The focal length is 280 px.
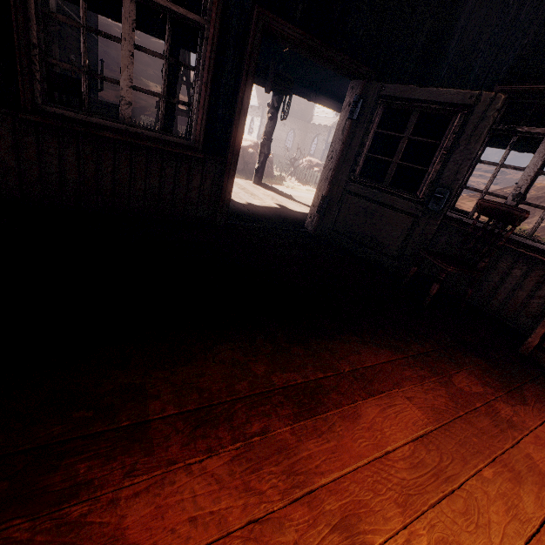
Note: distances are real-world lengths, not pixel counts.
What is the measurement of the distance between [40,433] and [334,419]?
126 centimetres

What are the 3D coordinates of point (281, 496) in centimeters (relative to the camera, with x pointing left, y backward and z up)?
(-3, -105, -85)

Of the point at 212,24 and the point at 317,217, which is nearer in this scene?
the point at 212,24

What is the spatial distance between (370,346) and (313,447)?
1061 mm

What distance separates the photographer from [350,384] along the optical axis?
171 centimetres

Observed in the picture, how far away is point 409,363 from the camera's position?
206 centimetres

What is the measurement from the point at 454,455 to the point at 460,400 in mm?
508

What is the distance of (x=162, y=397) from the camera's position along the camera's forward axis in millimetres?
1302

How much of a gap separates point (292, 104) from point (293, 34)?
1251 inches

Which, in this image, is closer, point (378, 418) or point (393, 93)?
point (378, 418)

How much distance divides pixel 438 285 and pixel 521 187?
159 centimetres

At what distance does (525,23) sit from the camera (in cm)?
318

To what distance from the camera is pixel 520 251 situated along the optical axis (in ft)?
10.4

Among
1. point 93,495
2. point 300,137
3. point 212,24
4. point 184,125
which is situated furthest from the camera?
point 184,125

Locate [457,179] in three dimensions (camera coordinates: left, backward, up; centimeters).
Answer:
(-210, -317, 105)

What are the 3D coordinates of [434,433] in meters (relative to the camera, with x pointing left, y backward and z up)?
(-0.89, -1.54, -0.89)

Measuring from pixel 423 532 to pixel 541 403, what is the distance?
1.69 meters

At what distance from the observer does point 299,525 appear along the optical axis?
3.28ft

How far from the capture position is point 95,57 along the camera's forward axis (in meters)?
17.9

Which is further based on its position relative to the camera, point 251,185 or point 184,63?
point 251,185

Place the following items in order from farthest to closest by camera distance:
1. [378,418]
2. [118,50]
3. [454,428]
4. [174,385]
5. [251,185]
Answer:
[118,50] → [251,185] → [454,428] → [378,418] → [174,385]

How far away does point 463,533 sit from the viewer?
1119 mm

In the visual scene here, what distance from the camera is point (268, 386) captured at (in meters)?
1.52
